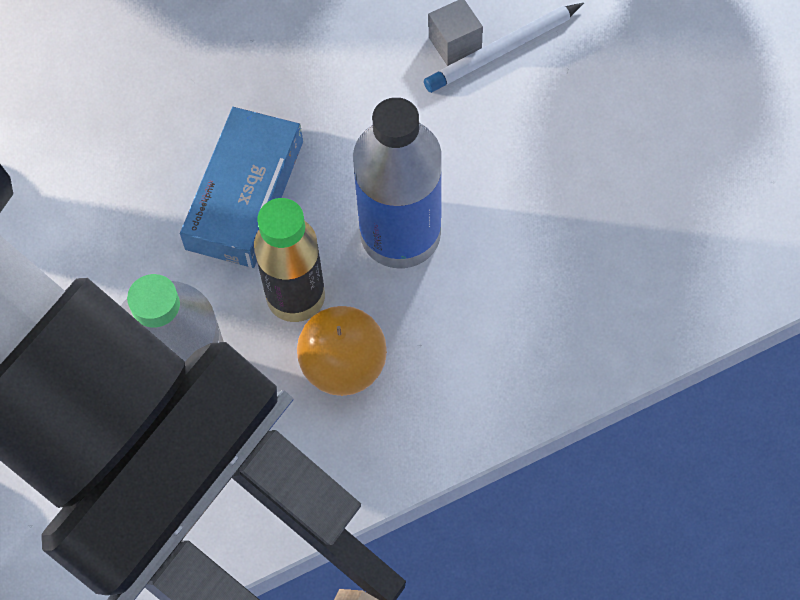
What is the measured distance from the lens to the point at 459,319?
1.05m

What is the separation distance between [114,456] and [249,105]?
628 mm

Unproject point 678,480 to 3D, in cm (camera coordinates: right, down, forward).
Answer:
(31.0, 20.1, 164.3)

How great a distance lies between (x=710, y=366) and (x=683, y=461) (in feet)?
2.10

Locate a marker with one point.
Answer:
[500,47]

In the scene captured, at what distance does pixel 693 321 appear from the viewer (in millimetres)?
1043

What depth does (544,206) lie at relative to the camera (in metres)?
1.08

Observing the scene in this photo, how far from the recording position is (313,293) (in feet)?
3.35

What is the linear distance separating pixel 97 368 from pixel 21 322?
0.107 feet

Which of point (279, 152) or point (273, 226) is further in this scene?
point (279, 152)

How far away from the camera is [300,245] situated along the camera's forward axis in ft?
3.17

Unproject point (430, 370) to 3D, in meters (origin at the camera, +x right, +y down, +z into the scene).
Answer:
(0.021, 0.049, 1.031)

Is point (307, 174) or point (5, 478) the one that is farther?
point (307, 174)

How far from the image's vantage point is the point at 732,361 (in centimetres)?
104.8

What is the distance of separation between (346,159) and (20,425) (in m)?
0.60

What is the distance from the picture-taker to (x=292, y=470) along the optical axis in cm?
58.1

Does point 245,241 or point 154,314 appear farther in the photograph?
point 245,241

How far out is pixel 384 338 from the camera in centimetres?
100.5
